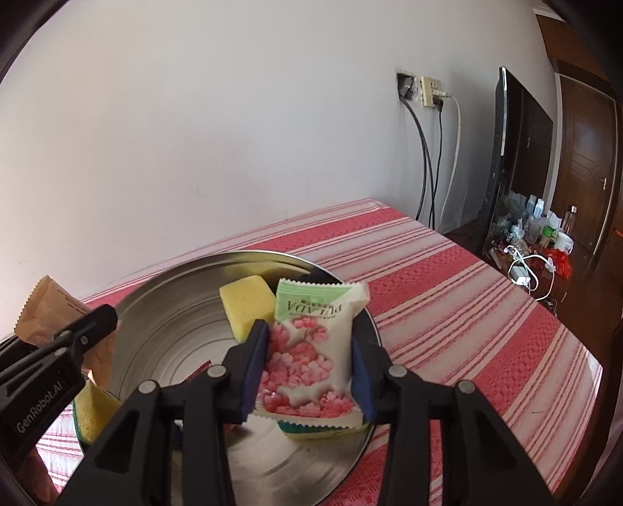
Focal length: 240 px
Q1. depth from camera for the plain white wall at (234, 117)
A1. 32.3 cm.

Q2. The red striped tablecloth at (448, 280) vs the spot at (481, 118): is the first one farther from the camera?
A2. No.

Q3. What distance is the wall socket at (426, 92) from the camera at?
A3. 42.3 cm.

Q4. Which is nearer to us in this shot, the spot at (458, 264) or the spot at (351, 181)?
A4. The spot at (458, 264).

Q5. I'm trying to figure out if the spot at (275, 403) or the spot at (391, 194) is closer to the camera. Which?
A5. The spot at (275, 403).

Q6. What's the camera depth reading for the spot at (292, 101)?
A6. 34.6 cm.

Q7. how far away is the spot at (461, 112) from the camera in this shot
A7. 50.8 cm.

